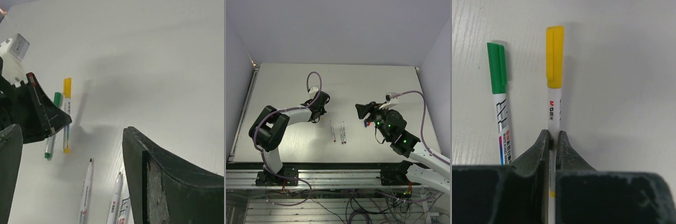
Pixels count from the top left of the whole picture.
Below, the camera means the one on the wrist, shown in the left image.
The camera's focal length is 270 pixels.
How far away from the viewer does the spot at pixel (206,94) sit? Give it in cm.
41.2 centimetres
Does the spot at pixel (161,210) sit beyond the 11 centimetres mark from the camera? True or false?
false
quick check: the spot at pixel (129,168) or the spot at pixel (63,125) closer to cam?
the spot at pixel (129,168)
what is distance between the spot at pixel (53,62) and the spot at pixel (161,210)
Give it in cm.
56.0 centimetres
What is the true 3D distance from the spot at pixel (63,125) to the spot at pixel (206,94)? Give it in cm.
22.6 centimetres
